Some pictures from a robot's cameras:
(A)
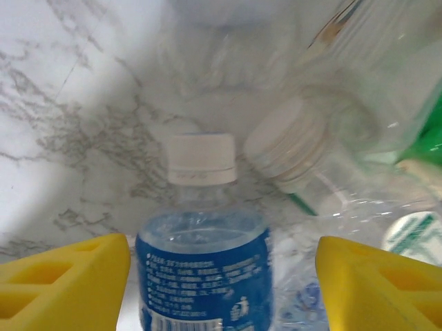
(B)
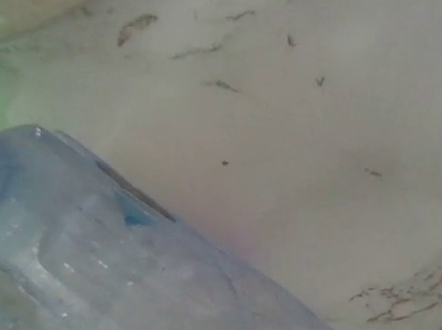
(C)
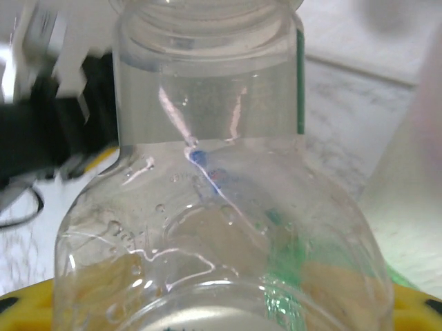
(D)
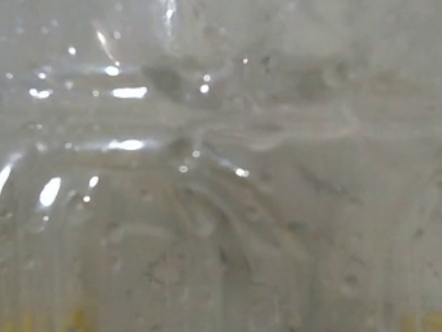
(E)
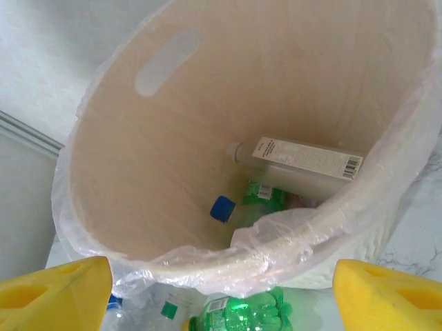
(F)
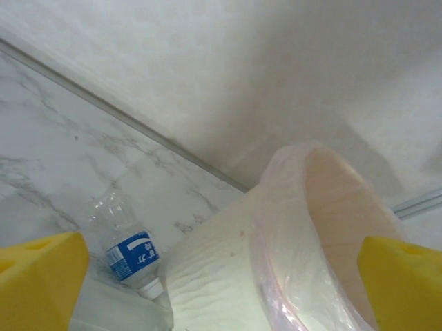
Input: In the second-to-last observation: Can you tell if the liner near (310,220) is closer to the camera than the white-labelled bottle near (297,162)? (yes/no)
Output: Yes
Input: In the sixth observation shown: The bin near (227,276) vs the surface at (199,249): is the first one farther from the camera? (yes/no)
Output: No
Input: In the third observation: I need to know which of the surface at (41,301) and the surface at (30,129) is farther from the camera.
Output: The surface at (30,129)
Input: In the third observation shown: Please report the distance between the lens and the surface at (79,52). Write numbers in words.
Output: Five hundred sixty-eight millimetres
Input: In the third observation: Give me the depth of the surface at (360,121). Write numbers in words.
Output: Five hundred fifteen millimetres
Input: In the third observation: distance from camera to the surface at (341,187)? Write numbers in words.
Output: Four hundred forty-nine millimetres
